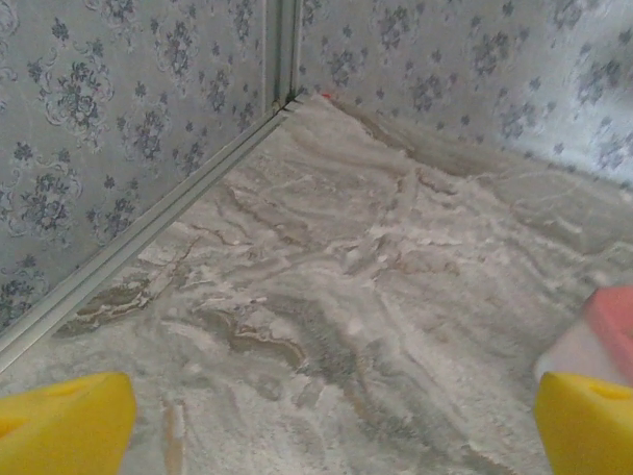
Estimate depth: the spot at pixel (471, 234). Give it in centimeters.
38.5 cm
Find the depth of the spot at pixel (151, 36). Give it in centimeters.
35.7 cm
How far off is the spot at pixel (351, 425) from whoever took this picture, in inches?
9.9 in
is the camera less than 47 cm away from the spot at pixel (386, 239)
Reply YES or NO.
YES
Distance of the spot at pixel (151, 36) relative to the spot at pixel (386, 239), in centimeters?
27.1 cm
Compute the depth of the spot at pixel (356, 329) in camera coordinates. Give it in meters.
0.300 m
